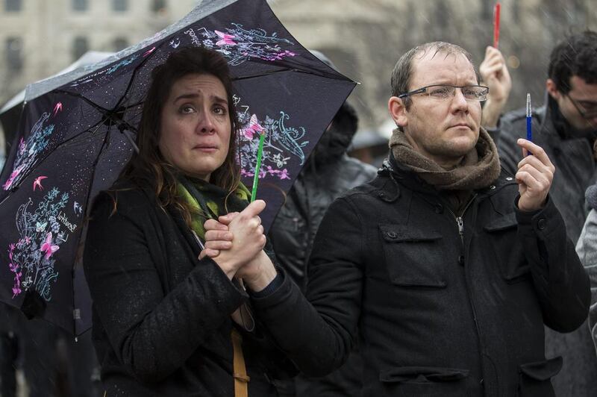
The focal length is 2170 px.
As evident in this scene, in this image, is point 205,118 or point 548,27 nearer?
point 205,118

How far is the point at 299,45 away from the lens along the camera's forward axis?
26.3 feet

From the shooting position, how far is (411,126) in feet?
26.4

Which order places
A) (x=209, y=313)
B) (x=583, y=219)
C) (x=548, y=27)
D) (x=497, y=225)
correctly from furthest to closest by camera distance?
1. (x=548, y=27)
2. (x=583, y=219)
3. (x=497, y=225)
4. (x=209, y=313)

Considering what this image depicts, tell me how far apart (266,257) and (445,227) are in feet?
2.97

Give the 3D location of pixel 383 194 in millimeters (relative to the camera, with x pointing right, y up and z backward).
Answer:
(310, 15, -7945)

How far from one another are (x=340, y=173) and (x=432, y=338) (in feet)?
16.2

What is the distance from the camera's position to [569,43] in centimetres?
1080

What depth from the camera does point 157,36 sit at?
6812mm

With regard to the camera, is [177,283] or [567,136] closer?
[177,283]

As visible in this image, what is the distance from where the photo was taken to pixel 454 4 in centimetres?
6781

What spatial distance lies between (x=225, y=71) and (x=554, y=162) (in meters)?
3.28

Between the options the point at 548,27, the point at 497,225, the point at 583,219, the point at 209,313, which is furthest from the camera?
the point at 548,27

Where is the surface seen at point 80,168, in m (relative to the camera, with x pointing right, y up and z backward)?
(-0.80, 0.11, -7.92)

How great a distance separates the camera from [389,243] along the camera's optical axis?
25.2 ft

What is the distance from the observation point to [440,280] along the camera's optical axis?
24.7 feet

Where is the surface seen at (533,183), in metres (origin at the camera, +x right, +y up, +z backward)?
(0.79, 0.05, -7.31)

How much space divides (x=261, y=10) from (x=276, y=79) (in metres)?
1.08

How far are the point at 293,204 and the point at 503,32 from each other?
50.9 metres

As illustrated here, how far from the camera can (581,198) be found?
10.6 metres

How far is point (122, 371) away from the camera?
6.88m

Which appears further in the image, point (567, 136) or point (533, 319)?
point (567, 136)

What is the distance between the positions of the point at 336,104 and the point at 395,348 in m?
1.45
